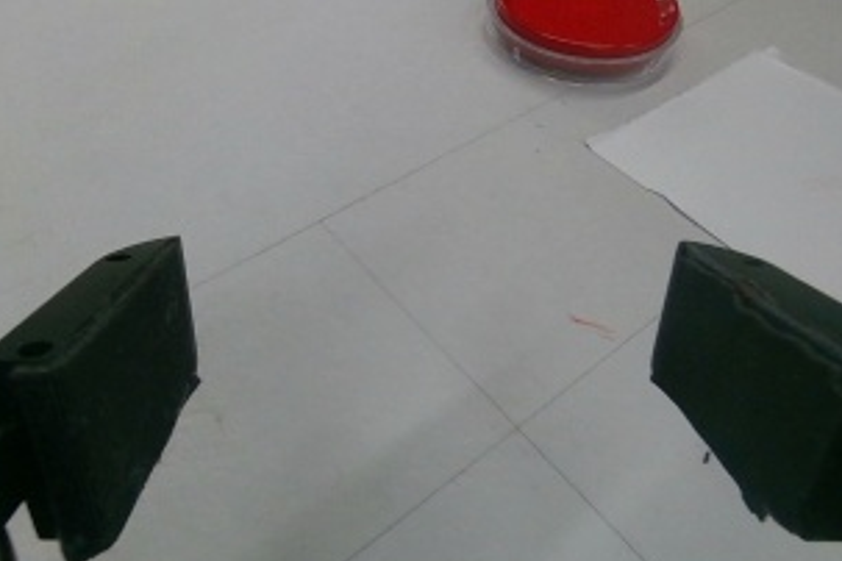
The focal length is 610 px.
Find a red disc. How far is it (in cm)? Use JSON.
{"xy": [609, 29], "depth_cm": 24.0}
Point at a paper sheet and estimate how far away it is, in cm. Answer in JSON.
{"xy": [801, 176], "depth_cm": 21.4}
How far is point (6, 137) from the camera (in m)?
0.217
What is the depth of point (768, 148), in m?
0.223
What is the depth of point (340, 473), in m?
0.151
